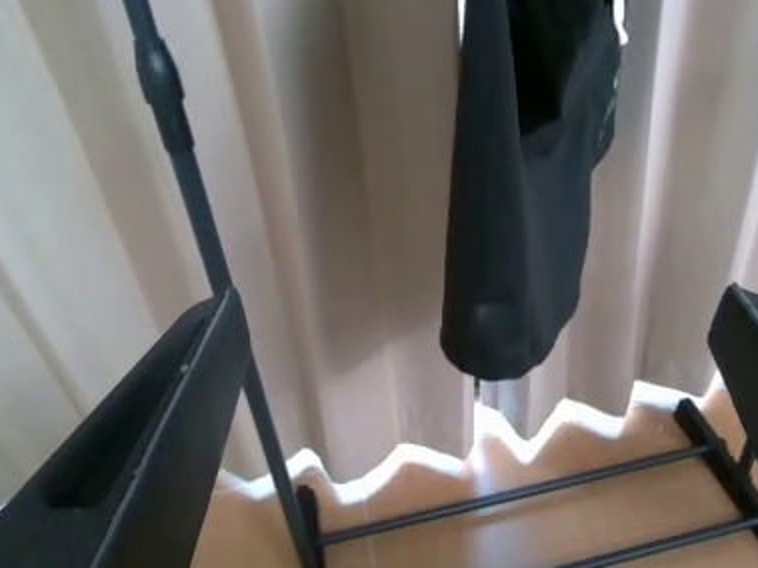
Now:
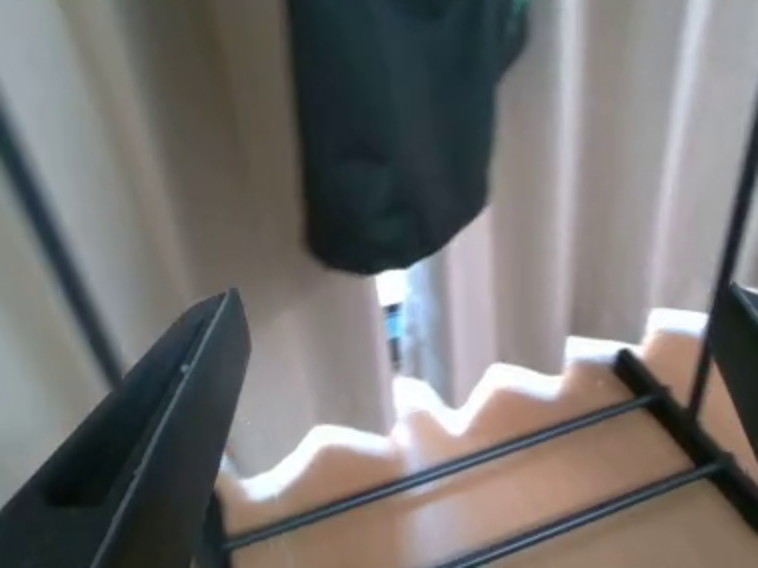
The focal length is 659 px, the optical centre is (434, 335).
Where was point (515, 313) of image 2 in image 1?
[587, 359]
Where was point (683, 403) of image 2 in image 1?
[736, 456]
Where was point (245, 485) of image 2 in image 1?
[337, 489]
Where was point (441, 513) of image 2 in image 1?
[505, 533]
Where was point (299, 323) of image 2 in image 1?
[397, 353]
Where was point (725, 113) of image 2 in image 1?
out of view
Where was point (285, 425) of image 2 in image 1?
[375, 440]
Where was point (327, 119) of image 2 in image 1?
[461, 269]
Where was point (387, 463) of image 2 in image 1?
[460, 483]
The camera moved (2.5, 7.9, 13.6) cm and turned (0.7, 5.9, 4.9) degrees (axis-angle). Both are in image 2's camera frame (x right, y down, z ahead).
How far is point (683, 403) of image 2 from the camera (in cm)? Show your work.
In image 1: (736, 456)
Lens distortion: small
Without the rotation = (736, 456) rotated by (-0.7, -5.9, -4.9) degrees = (667, 437)
Disparity in y = 437 - 403 = 34 px
Pixels from centre = 437 - 335 = 102 px
Depth = (focal length * move down - pixels from centre * move ahead) / disparity = (659 * 7.9 - 102 * 13.6) / 34 = (5206.1 - 1387.2) / 34 = 3818.9 / 34 = 112.3 cm
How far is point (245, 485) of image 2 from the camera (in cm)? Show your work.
In image 1: (337, 489)
Lens distortion: small
Without the rotation = (337, 489) rotated by (-0.7, -5.9, -4.9) degrees = (280, 512)
Disparity in x = 280 - 245 = 35 px
Pixels from centre = 280 - 434 = -154 px
Depth = (focal length * move right - pixels from centre * move ahead) / disparity = (659 * 2.5 - (-154) * 13.6) / 35 = (1647.5 - (-2094.4)) / 35 = 3741.9 / 35 = 106.9 cm
